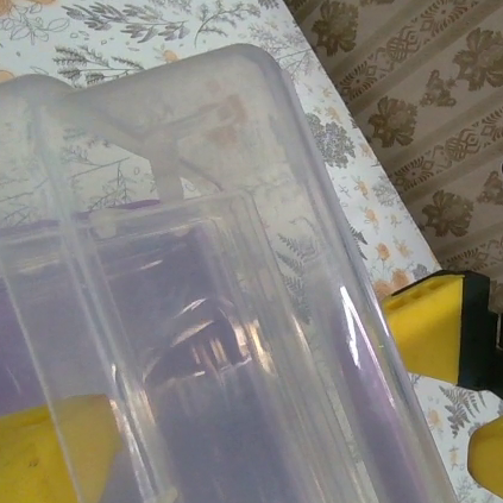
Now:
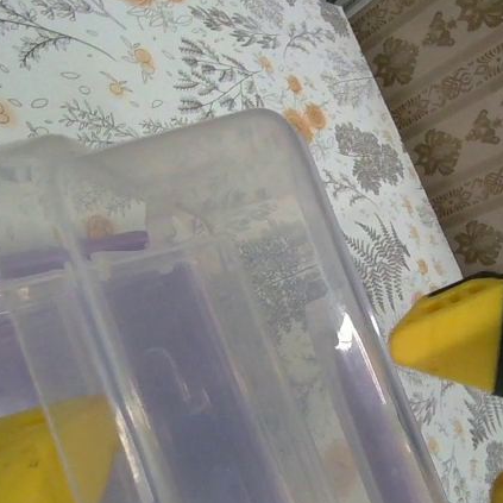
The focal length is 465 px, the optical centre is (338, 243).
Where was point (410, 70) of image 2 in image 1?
[352, 35]
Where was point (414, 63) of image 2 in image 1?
[355, 26]
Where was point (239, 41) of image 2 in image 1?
[134, 37]
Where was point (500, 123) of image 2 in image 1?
[453, 82]
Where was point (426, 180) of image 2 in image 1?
[384, 153]
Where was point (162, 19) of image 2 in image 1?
[27, 29]
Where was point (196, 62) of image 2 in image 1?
[78, 72]
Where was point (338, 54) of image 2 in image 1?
[265, 29]
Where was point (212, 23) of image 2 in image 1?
[96, 22]
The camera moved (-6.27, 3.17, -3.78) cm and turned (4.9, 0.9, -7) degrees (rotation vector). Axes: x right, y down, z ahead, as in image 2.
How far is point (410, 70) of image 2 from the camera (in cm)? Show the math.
Same point in image 1: (352, 35)
Lens distortion: small
With the camera's turn undone = (352, 35) rotated by (-4.9, -0.9, 7) degrees = (366, 84)
Shift in x = 366 - 410 = -44 px
Pixels from centre = 366 - 338 = 28 px
Depth = (focal length * move right - pixels from centre * move ahead) / shift = (465 * (-6.27) - 28 * (-3.78)) / (-44) = (-2915.55 - (-105.84)) / (-44) = -2809.71 / (-44) = 63.9 cm
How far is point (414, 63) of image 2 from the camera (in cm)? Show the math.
Same point in image 1: (355, 26)
Lens distortion: small
With the camera's turn undone = (355, 26) rotated by (-4.9, -0.9, 7) degrees = (370, 76)
Shift in x = 370 - 414 = -44 px
Pixels from centre = 370 - 338 = 32 px
Depth = (focal length * move right - pixels from centre * move ahead) / shift = (465 * (-6.27) - 32 * (-3.78)) / (-44) = (-2915.55 - (-120.96)) / (-44) = -2794.59 / (-44) = 63.5 cm
